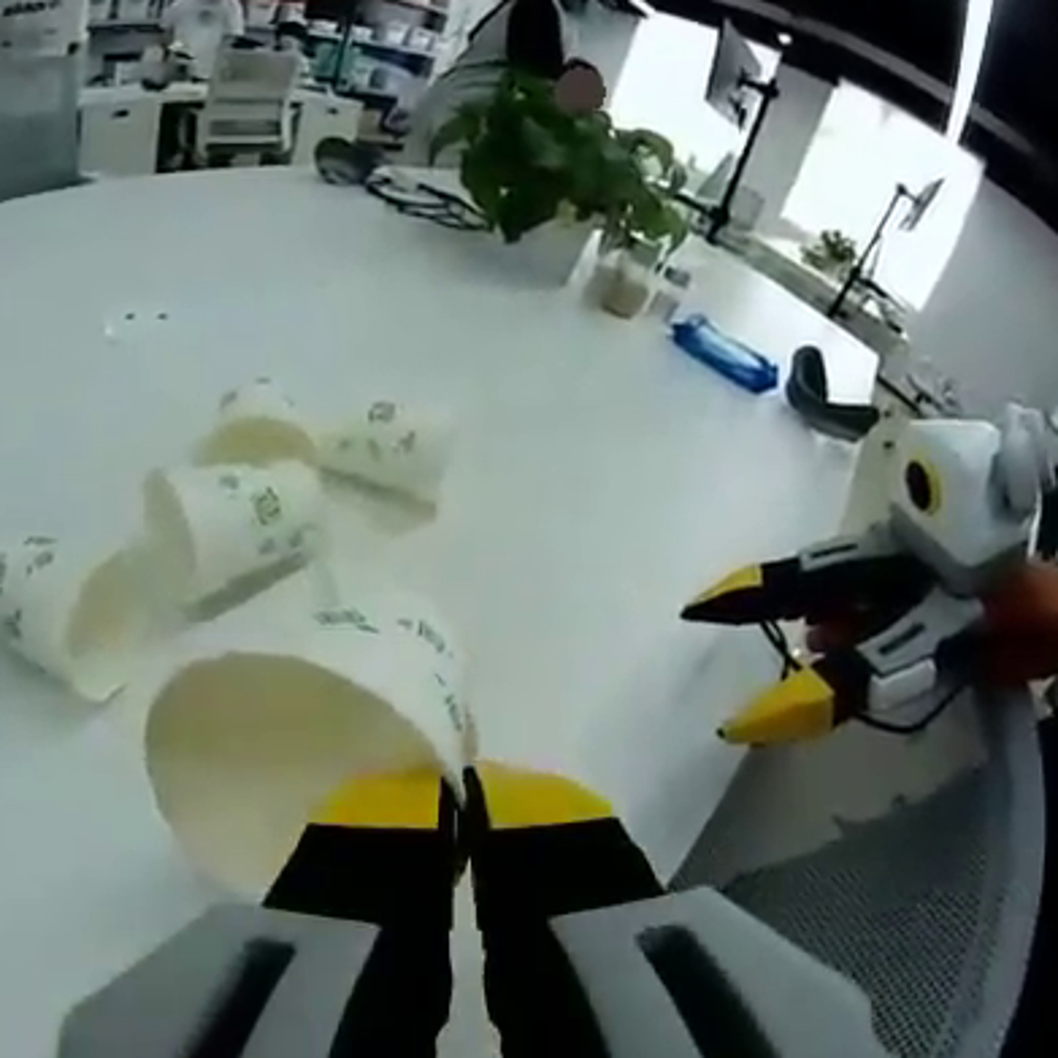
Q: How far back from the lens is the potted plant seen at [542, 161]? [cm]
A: Approx. 64.8 centimetres
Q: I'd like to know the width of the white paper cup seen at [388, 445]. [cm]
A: Approx. 5.4 centimetres
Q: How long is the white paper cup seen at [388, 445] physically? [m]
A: Approx. 0.076 metres
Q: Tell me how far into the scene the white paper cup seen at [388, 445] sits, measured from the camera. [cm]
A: Approx. 35.5 centimetres
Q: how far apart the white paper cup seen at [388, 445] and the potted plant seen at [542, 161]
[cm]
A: Approx. 52.6 centimetres
